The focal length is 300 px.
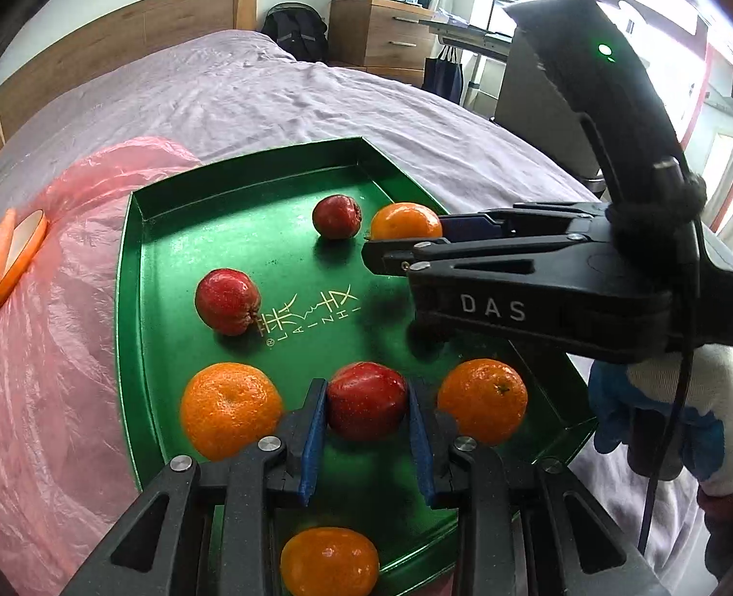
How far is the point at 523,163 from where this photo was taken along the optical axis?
0.332 m

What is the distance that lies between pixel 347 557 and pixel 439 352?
118 mm

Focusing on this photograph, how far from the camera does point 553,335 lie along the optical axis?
0.064 metres

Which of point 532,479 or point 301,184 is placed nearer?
point 532,479

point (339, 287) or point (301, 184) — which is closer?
point (339, 287)

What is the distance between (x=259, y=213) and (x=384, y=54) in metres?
1.550

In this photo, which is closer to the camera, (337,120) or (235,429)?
(235,429)

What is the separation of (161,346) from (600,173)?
3.885 ft

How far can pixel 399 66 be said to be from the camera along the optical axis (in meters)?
1.266

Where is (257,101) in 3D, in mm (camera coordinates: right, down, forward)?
(-188, -347, 413)

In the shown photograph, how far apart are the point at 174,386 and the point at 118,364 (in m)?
0.035

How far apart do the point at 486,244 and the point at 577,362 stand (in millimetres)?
137

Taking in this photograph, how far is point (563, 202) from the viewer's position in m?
0.139

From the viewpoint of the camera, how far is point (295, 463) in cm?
6.9

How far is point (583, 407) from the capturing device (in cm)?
13.0

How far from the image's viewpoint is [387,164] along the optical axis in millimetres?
237

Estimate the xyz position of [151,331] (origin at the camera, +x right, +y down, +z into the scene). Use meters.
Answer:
(-0.130, 0.019, 0.146)

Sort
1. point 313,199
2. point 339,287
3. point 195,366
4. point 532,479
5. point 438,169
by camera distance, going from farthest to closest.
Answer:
point 438,169
point 313,199
point 339,287
point 195,366
point 532,479

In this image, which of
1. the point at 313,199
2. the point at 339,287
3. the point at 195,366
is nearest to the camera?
the point at 195,366

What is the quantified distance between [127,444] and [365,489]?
0.356 feet

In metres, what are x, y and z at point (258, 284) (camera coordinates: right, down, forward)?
(-0.067, -0.009, 0.177)

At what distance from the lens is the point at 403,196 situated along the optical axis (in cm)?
23.4

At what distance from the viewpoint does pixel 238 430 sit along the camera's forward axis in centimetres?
9.6
